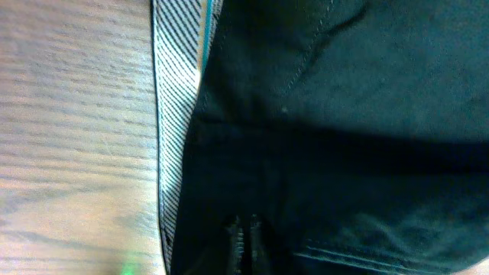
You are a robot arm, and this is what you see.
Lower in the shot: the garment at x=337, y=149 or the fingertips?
The fingertips are lower in the shot.
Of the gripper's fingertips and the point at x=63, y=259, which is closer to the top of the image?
The gripper's fingertips are nearer the top of the image than the point at x=63, y=259.
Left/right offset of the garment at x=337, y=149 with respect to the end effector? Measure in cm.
Best guess: 5.4 centimeters to the right.
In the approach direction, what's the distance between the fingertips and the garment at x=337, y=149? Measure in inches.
About 2.3 inches.
